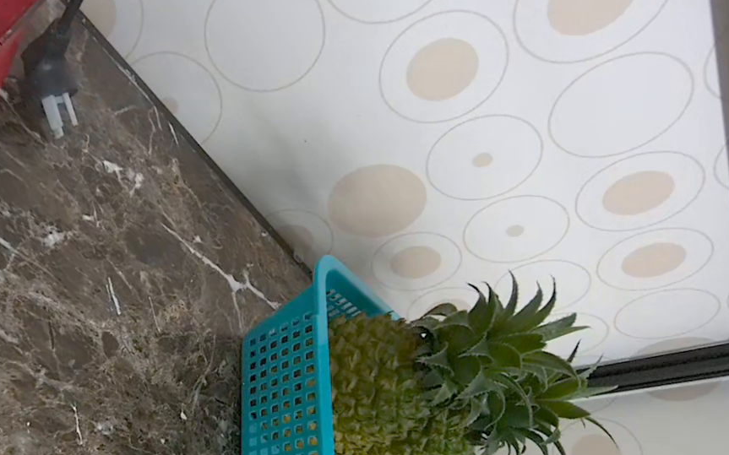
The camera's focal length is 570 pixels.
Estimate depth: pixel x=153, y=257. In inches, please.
17.1

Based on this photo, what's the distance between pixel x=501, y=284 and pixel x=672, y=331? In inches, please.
9.3

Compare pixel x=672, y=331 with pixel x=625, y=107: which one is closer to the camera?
pixel x=625, y=107

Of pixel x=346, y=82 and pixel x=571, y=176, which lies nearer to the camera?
pixel x=346, y=82

